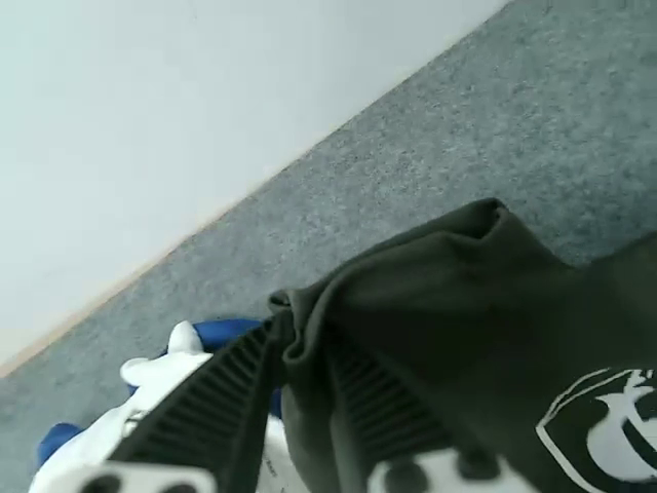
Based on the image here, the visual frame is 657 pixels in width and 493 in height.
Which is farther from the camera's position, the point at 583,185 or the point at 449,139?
the point at 449,139

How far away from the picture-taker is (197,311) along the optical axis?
45.4 cm

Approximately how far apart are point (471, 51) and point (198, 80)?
0.269m

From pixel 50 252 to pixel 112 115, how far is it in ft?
0.531

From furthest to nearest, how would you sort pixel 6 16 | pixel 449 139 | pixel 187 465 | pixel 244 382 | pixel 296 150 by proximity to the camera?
pixel 296 150
pixel 449 139
pixel 6 16
pixel 244 382
pixel 187 465

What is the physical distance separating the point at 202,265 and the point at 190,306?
0.045 m

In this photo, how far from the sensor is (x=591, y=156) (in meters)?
0.366

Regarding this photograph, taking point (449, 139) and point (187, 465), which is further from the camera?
point (449, 139)

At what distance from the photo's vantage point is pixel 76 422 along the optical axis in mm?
453

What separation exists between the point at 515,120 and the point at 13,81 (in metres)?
0.416

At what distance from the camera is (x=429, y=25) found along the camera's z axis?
45.9 cm

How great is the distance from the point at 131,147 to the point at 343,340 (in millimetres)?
378

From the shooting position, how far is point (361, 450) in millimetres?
84

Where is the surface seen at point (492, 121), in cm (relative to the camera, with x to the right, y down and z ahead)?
(14.9, -11.3, 41.8)

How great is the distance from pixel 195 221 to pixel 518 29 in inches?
15.03

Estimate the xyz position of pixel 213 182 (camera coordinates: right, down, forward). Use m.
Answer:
(-0.118, -0.067, 0.480)

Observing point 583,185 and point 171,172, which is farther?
point 171,172

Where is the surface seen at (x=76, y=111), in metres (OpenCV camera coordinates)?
(-0.211, -0.115, 0.393)

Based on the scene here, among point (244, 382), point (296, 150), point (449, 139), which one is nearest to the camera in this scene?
point (244, 382)

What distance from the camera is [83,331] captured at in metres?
0.508

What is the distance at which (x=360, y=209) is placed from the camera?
432 mm

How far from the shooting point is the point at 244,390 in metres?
0.100

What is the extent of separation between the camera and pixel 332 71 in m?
0.452
